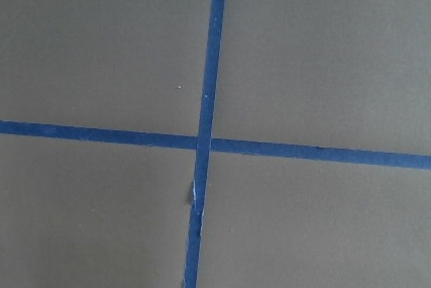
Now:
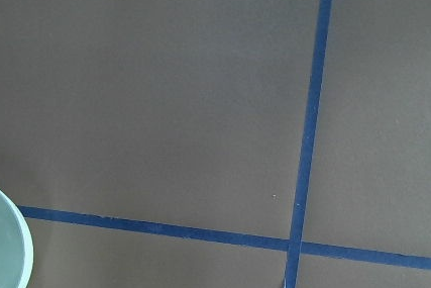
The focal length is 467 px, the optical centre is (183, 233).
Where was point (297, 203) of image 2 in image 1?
[205, 95]
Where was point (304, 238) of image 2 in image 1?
[214, 135]
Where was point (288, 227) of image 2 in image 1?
[196, 123]
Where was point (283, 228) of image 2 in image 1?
[190, 124]
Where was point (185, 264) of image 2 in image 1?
[84, 169]
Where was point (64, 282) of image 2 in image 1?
out of view
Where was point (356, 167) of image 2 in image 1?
[269, 51]
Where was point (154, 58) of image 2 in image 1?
out of view
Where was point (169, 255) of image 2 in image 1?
[65, 160]
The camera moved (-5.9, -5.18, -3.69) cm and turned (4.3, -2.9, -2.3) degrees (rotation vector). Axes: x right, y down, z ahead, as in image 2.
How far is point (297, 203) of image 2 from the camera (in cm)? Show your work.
Match in image 1: (205, 95)
Lens distortion: small
Without the rotation = (205, 95) rotated by (-4.3, 2.9, 2.3) degrees = (233, 133)
Shift in y = 133 - 203 = -70 px
Pixels from centre = 133 - 233 = -100 px
Depth = (focal length * move down - pixels from centre * move ahead) / shift = (467 * (-5.18) - (-100) * (-3.69)) / (-70) = (-2419.06 - 369) / (-70) = -2788.06 / (-70) = 39.8 cm
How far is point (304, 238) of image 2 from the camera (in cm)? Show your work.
Match in image 1: (214, 135)
Lens distortion: small
Without the rotation = (214, 135) rotated by (-4.3, 2.9, 2.3) degrees = (240, 172)
Shift in y = 172 - 238 = -66 px
Pixels from centre = 172 - 233 = -61 px
Depth = (focal length * move down - pixels from centre * move ahead) / shift = (467 * (-5.18) - (-61) * (-3.69)) / (-66) = (-2419.06 - 225.09) / (-66) = -2644.15 / (-66) = 40.1 cm
